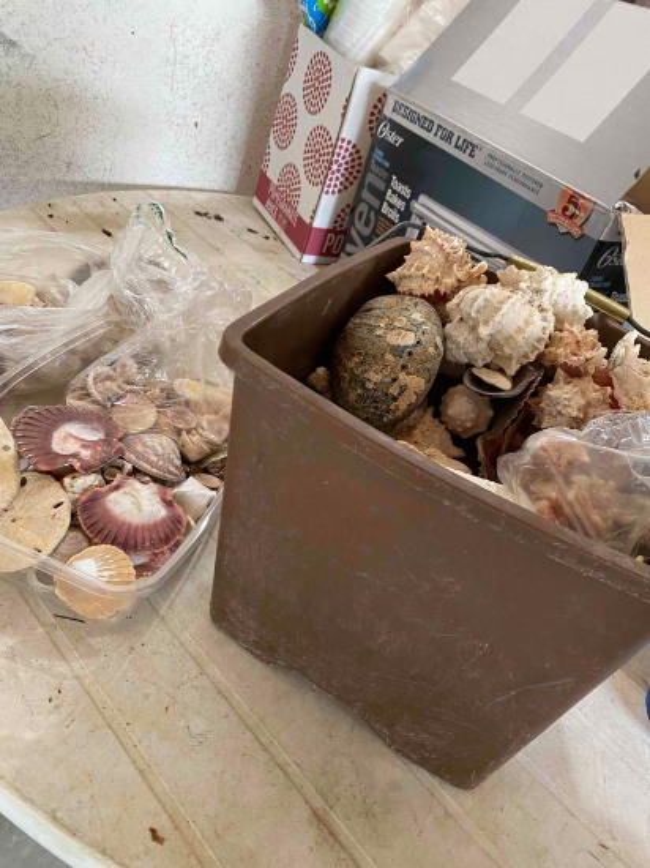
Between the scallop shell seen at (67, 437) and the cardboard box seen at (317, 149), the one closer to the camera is the scallop shell.
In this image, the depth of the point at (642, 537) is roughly 612 mm.
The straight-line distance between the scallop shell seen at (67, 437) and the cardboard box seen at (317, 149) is 595 mm.
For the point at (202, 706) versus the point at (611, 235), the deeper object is the point at (611, 235).
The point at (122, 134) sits 1337 mm from the camera.
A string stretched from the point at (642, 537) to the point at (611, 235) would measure 414 mm.
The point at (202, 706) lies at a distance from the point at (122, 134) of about 917 mm.
